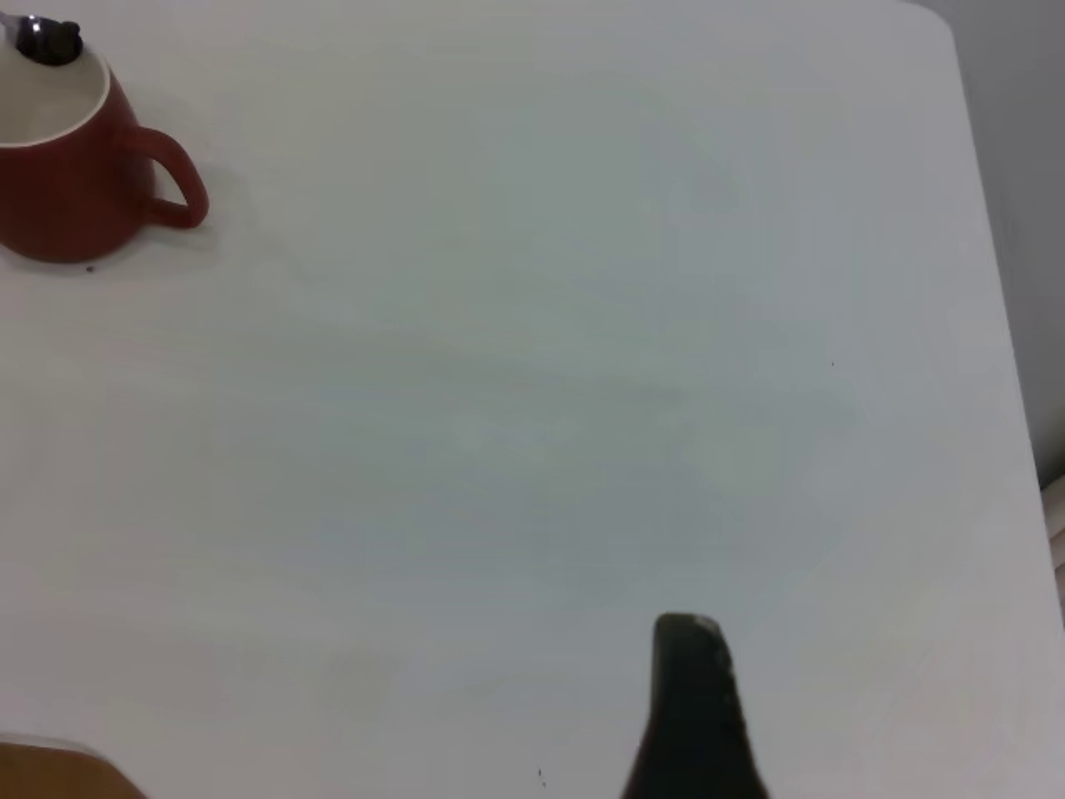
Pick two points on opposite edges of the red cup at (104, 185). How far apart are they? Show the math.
Actual size ≈ 10.4 cm
Opposite edges: (104, 62), (104, 253)
Size in the image = 253 - 62 = 191 px
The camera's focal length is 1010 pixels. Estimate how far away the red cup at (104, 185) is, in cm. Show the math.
Depth = focal length · actual size / size in the image = 1010 · 10.4 / 191 = 55.0 cm
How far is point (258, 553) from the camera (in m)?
0.486
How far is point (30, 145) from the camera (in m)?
0.465
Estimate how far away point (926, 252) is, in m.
0.613
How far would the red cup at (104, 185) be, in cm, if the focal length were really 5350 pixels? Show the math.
Depth = focal length · actual size / size in the image = 5350 · 10.4 / 191 = 291.3 cm
